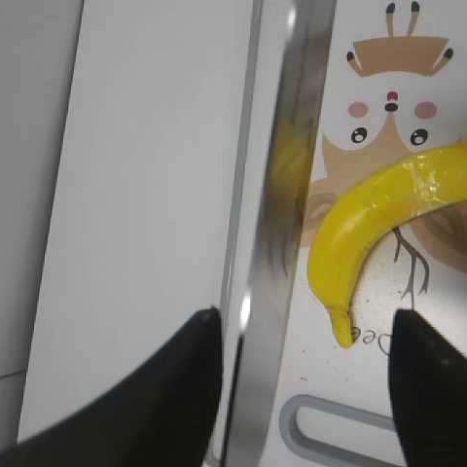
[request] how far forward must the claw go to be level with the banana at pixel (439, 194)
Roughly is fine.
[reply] 6 in
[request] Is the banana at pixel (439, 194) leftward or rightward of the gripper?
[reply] Right
